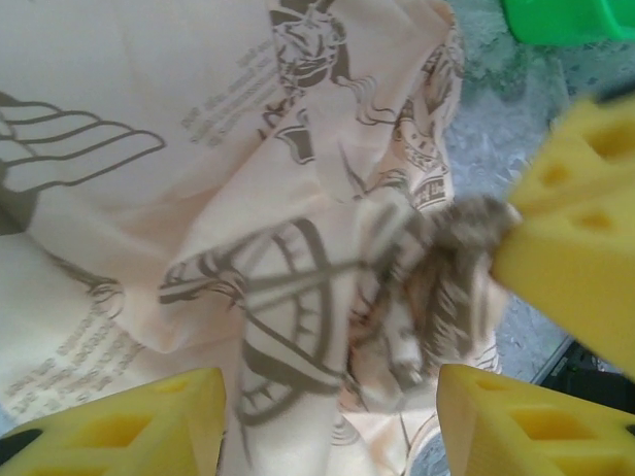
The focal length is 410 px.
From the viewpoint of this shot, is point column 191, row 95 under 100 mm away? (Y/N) N
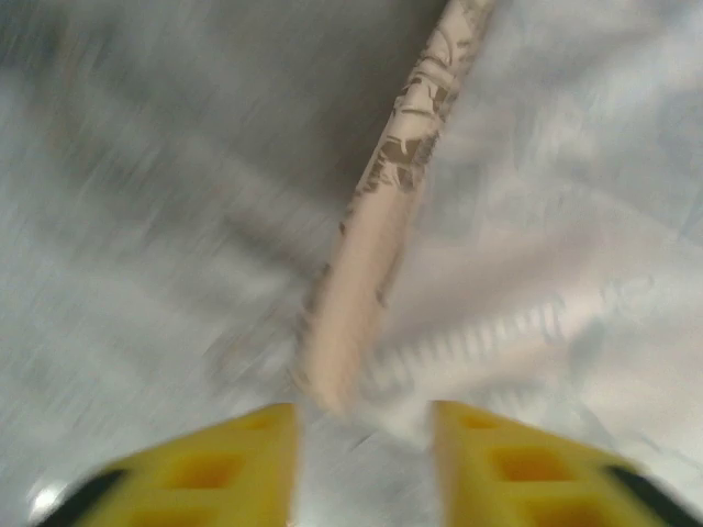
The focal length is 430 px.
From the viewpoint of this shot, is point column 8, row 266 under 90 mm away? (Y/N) N
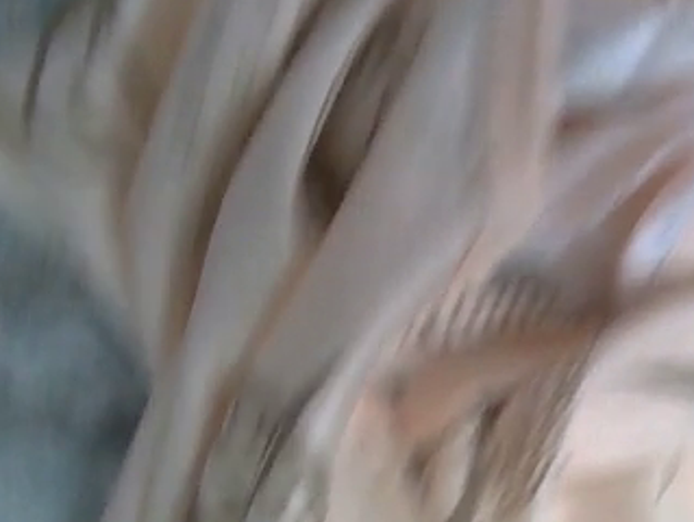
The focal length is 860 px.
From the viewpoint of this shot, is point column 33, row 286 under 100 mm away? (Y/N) N
